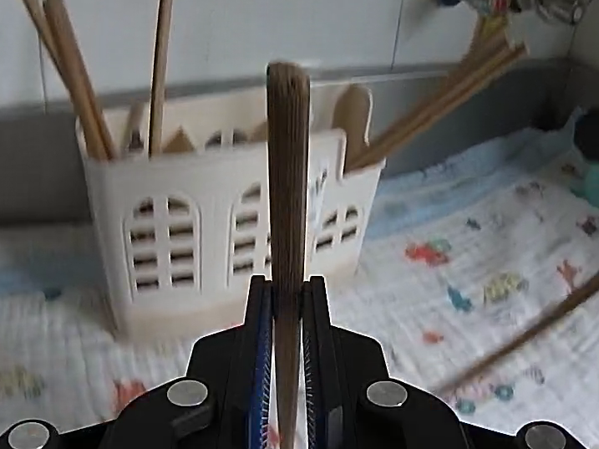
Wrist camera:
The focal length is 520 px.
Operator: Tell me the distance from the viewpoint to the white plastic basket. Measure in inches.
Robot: 11.5
